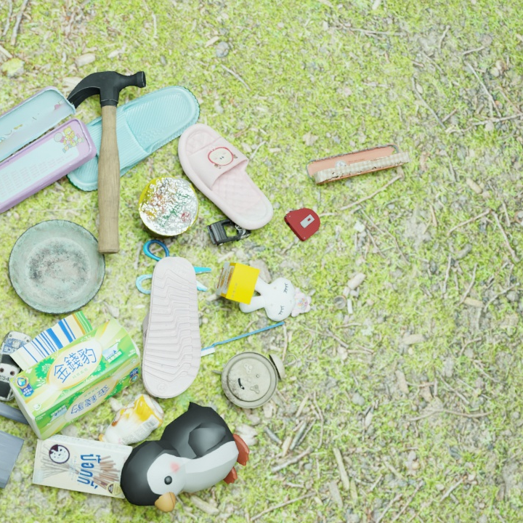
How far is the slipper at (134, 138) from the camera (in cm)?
115.3
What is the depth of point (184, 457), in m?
0.961
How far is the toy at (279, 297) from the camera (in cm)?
115.5
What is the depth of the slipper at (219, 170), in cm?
115.0
